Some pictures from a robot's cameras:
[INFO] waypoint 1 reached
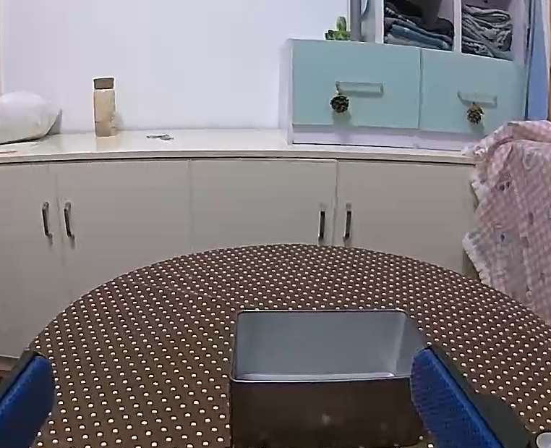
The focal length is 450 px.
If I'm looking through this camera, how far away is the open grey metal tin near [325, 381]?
I'd estimate 26.9 centimetres.
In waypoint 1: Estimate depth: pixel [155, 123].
150.3 centimetres or so.
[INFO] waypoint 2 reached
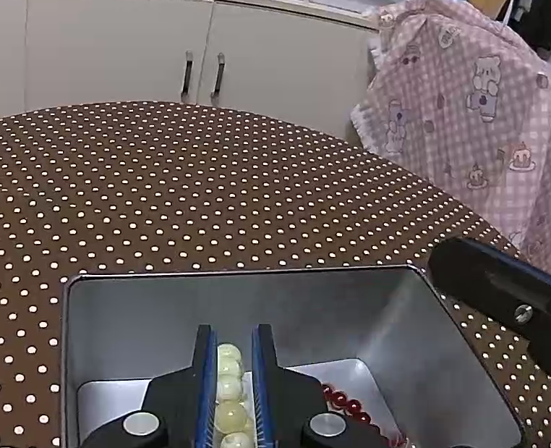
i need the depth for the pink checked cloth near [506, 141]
Estimated at 75.3 centimetres.
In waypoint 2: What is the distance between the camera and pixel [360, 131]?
About 108.7 centimetres.
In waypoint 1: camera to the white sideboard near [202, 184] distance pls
Depth: 112.2 centimetres.
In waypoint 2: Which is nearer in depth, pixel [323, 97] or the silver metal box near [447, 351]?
The silver metal box near [447, 351] is closest.
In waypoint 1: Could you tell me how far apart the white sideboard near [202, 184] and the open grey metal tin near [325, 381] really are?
About 90.1 centimetres.
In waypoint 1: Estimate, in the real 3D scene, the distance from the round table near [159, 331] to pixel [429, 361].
My estimate is 37.4 centimetres.
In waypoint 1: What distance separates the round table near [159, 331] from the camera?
About 43.4 centimetres from the camera.
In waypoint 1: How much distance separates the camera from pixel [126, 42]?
That's 140.7 centimetres.
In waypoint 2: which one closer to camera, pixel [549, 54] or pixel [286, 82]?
Pixel [286, 82] is nearer the lens.
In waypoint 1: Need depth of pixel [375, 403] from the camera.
I'd estimate 27.7 centimetres.
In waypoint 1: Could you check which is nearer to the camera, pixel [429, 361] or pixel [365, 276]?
Pixel [429, 361] is closest.
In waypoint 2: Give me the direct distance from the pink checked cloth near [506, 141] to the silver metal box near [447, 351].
Best guess: 72.5 centimetres.
